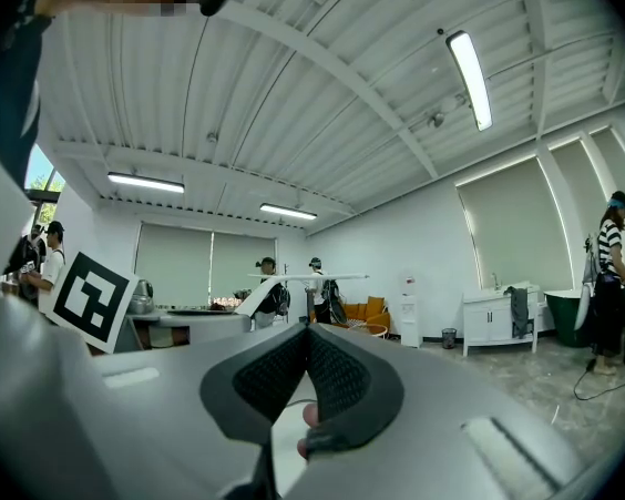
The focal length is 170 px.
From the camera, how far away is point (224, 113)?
4.032ft

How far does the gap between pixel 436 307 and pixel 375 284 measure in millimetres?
1201

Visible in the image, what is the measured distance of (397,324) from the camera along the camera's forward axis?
2.745 metres

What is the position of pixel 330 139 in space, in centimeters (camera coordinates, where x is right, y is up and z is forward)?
(21.9, 129.7, 172.9)

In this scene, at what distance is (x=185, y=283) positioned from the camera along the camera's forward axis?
3126 millimetres

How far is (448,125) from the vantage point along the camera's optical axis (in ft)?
4.490

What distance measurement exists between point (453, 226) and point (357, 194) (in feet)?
5.820

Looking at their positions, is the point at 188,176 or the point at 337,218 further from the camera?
the point at 337,218

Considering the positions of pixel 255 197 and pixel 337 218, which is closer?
pixel 255 197

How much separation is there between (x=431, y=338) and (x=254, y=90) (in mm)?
3920

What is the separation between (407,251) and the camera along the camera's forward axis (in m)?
2.742

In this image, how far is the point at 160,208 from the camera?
2.766 m

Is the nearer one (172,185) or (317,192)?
(172,185)

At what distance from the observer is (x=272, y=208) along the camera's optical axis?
8.641 feet

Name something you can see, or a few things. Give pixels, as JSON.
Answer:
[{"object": "squeegee blade", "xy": [306, 279]}]

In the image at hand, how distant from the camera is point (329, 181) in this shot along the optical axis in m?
2.603

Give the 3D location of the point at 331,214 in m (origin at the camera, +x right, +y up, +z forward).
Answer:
(0.470, 0.854, 3.963)

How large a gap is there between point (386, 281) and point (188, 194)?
401.6cm
